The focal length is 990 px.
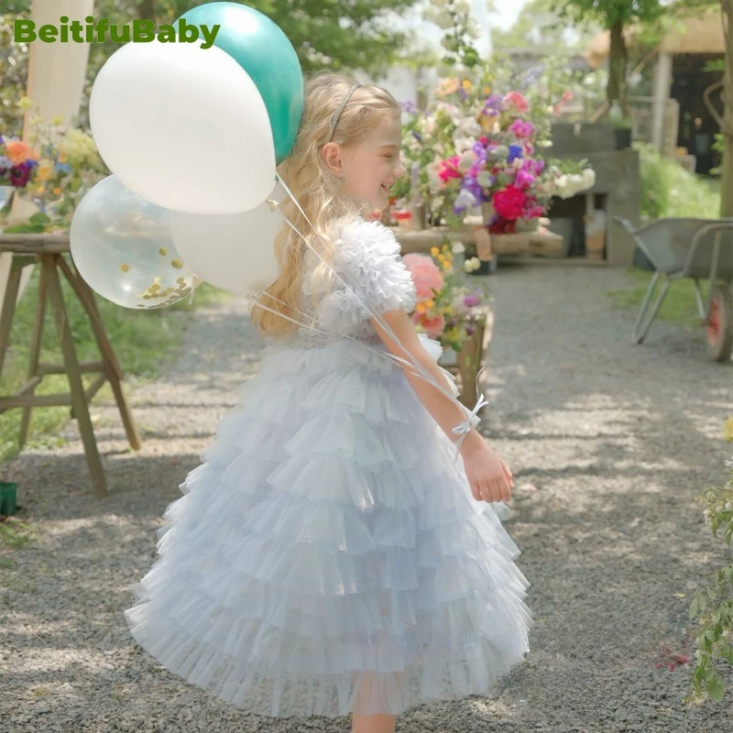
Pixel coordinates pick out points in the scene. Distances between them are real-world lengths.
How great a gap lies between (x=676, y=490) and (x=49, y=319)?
4917mm

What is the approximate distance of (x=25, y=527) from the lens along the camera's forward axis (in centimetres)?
352

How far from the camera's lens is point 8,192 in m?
3.83

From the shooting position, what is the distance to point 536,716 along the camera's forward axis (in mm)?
2309

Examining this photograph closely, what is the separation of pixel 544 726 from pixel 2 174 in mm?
2820

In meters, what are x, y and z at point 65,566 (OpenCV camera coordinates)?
(-0.97, 0.65, 3.20)

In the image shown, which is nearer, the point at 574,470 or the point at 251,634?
the point at 251,634

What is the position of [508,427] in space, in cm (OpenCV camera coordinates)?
(71, 31, 498)

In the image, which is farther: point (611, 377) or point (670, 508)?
point (611, 377)

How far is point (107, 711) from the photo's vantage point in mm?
2309

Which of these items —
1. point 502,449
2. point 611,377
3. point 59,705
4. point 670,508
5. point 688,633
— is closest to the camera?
point 59,705

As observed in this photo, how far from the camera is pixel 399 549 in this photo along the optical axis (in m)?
1.83

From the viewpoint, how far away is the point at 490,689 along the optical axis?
2.43 meters

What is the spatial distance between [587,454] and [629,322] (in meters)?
3.67

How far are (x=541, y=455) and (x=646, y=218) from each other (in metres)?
8.40

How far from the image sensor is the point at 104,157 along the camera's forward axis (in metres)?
1.83

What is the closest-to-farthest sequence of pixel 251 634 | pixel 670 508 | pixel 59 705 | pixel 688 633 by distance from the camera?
1. pixel 251 634
2. pixel 59 705
3. pixel 688 633
4. pixel 670 508

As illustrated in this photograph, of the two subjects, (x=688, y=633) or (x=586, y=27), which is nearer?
(x=688, y=633)

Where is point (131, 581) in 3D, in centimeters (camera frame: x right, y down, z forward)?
(-73, 67, 310)

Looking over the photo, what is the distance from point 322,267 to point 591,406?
383 cm

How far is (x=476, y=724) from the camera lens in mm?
2271

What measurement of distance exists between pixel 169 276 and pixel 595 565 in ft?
5.84

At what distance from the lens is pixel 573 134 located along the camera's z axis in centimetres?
1114
